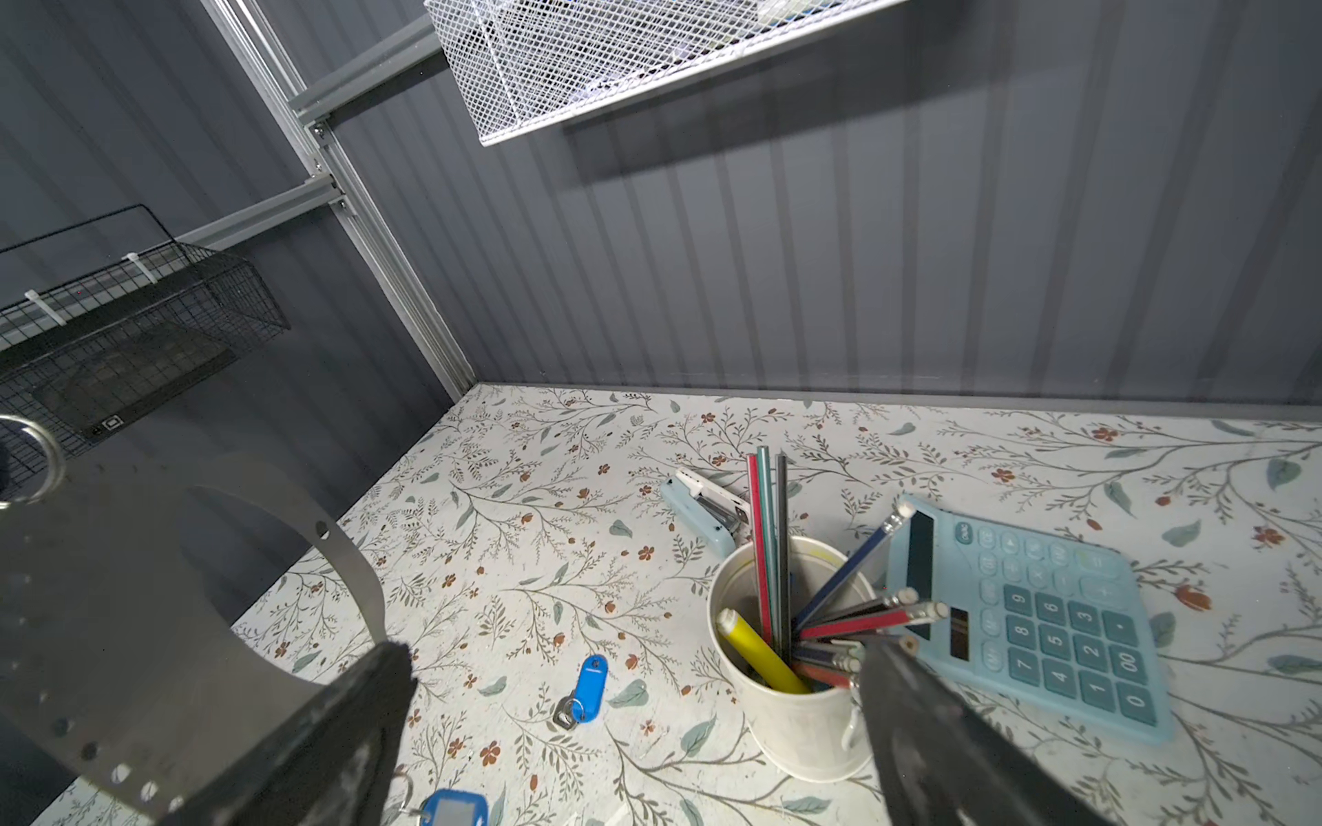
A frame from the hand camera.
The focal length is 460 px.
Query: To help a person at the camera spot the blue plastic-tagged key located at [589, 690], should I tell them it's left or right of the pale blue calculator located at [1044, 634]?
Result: left
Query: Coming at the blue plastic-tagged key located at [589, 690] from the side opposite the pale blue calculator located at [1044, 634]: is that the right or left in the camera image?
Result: left
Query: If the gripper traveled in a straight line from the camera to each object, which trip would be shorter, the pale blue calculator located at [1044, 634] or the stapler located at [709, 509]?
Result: the pale blue calculator
